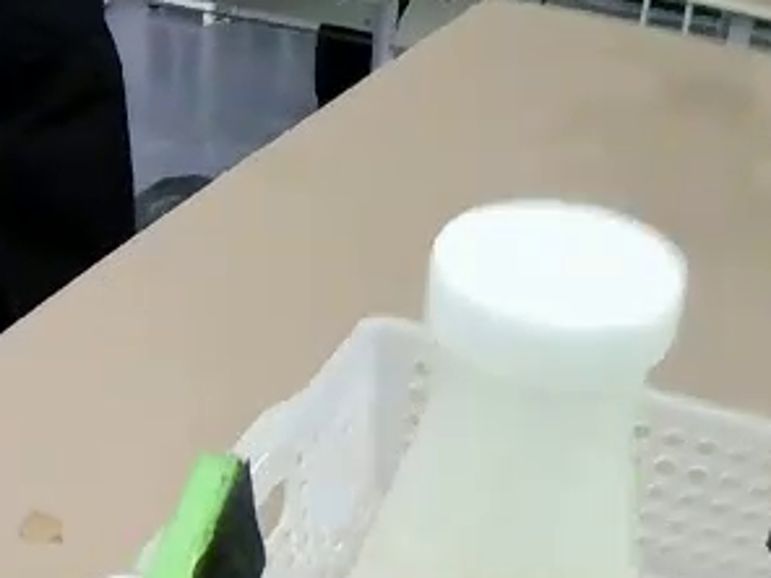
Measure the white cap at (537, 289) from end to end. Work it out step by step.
Real span ≈ 4.8 cm
Endpoints: (431, 274), (682, 310)
Apparent span = √((682 − 431)² + (310 − 274)²) = 254 px
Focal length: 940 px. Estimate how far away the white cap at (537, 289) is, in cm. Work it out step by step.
Depth = focal length × real span ÷ apparent span = 940 × 4.8 ÷ 254 = 17.8 cm
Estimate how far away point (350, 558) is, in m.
0.329
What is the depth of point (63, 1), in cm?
100.9
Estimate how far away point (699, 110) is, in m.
0.852
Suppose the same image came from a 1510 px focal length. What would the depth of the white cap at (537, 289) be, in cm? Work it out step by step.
Depth = focal length × real span ÷ apparent span = 1510 × 4.8 ÷ 254 = 28.5 cm
